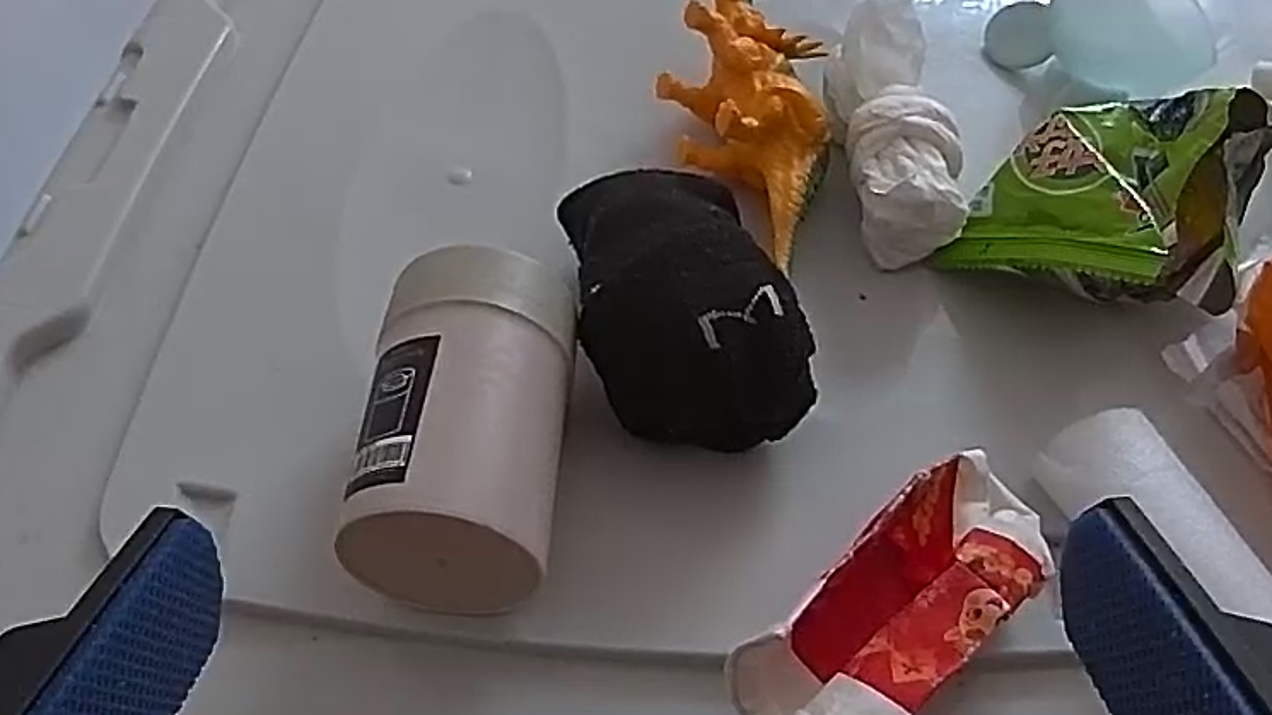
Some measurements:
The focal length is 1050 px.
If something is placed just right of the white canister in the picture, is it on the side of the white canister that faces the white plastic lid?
no
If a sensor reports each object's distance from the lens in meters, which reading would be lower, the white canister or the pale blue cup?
the white canister
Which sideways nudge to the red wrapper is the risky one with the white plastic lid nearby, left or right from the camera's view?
left
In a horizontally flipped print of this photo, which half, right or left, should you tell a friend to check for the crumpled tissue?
left
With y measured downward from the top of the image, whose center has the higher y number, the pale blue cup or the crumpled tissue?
the crumpled tissue
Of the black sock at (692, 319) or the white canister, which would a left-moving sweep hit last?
the white canister
